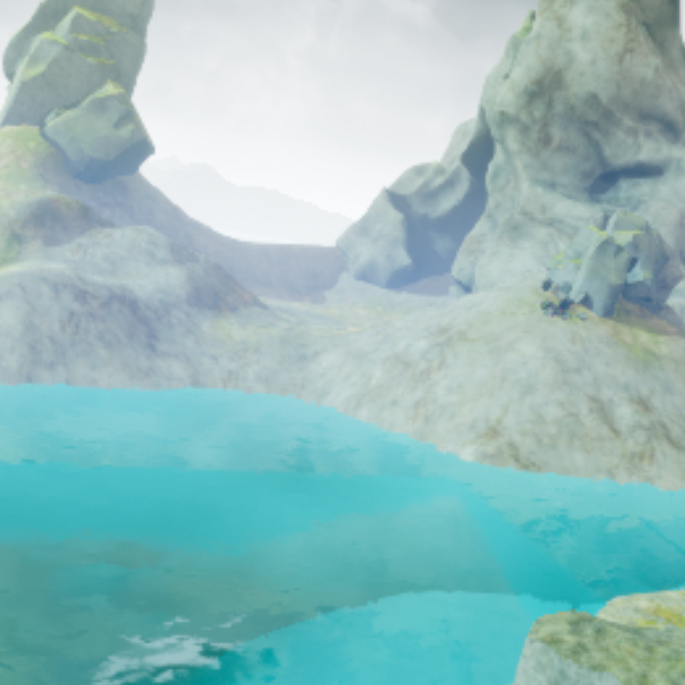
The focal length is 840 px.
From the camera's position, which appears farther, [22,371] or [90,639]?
[22,371]

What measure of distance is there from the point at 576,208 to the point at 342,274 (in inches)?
1027

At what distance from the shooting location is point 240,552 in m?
32.1

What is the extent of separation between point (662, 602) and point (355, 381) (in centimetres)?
2387

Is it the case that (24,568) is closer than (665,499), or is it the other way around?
(24,568)

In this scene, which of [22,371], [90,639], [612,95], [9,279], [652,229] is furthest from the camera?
[612,95]

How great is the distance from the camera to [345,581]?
30.7 meters

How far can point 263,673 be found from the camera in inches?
808

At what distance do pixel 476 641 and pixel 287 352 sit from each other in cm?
2766

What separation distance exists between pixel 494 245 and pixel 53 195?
25.6 m

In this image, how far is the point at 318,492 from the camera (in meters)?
36.5

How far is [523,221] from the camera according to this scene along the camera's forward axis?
165 feet

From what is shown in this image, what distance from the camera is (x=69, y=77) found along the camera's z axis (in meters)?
69.3

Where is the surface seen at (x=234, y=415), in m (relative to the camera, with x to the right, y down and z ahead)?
(-5.12, 3.83, 42.89)

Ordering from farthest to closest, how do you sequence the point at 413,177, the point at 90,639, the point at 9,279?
the point at 413,177 → the point at 9,279 → the point at 90,639

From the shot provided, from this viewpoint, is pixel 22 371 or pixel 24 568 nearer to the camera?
pixel 24 568

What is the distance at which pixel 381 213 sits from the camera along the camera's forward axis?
7195 centimetres

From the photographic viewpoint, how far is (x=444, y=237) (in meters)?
72.1

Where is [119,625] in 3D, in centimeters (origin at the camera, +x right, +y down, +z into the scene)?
(-703, 919, 2725)

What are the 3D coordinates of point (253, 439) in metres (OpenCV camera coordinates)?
(-4.11, 4.86, 41.48)

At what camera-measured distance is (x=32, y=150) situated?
2544 inches

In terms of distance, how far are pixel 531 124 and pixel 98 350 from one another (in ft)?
98.4

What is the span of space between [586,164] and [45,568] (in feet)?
131
